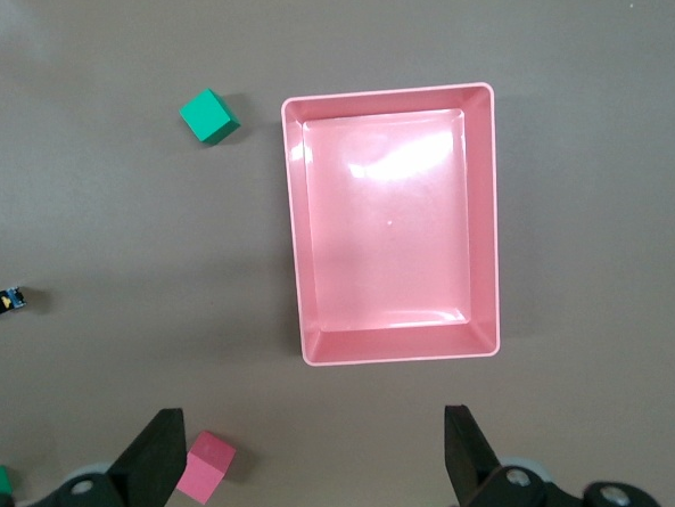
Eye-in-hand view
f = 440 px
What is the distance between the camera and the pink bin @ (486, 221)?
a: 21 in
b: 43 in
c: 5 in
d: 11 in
a: 21 in
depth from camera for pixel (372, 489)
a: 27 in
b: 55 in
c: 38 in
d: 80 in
a: 27 in
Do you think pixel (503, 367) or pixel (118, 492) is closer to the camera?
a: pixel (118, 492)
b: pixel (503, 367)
a: pixel (118, 492)
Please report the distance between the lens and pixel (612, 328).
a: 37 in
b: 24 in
b: 24 in
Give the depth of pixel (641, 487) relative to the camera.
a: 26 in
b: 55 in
a: 26 in
